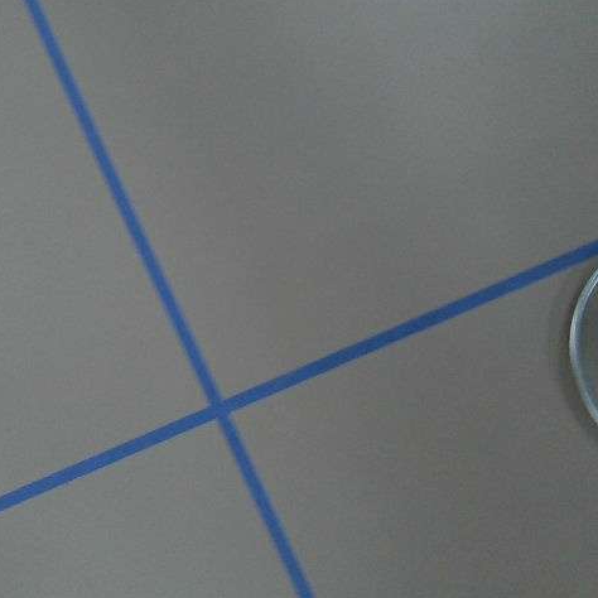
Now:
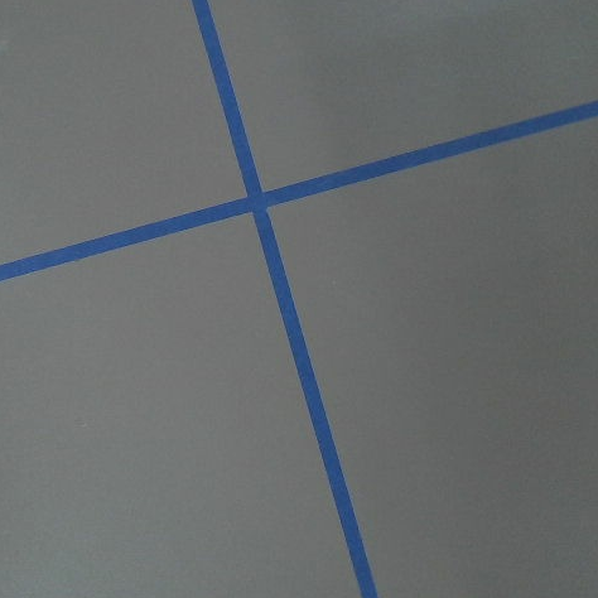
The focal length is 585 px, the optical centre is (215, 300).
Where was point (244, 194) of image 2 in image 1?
[206, 404]
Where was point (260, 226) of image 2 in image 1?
[226, 431]
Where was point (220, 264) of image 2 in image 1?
[193, 472]
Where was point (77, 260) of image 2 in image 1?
[65, 486]
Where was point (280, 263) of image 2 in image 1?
[249, 464]
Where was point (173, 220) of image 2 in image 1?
[145, 437]
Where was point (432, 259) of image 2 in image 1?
[391, 441]
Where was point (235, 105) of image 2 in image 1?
[186, 323]
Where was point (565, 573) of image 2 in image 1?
out of view
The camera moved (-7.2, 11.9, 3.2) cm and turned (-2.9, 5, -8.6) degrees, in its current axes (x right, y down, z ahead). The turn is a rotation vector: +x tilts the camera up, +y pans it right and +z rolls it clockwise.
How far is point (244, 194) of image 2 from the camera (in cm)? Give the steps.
Match in image 1: (206, 404)
Lens distortion: small
Without the rotation = (206, 404) rotated by (2.9, -5, 8.6) degrees = (142, 368)
Disparity in y = 368 - 194 = 174 px
Pixels from centre = 368 - 300 = 68 px
Depth = (focal length · move down - pixels from centre · move ahead) / disparity = (585 · 11.9 - 68 · 3.2) / 174 = (6961.5 - 217.6) / 174 = 6743.9 / 174 = 38.8 cm
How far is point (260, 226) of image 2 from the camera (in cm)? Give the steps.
Match in image 1: (226, 431)
Lens distortion: small
Without the rotation = (226, 431) rotated by (2.9, -5, 8.6) degrees = (158, 397)
Disparity in y = 397 - 226 = 171 px
Pixels from centre = 397 - 300 = 97 px
Depth = (focal length · move down - pixels from centre · move ahead) / disparity = (585 · 11.9 - 97 · 3.2) / 171 = (6961.5 - 310.4) / 171 = 6651.1 / 171 = 38.9 cm
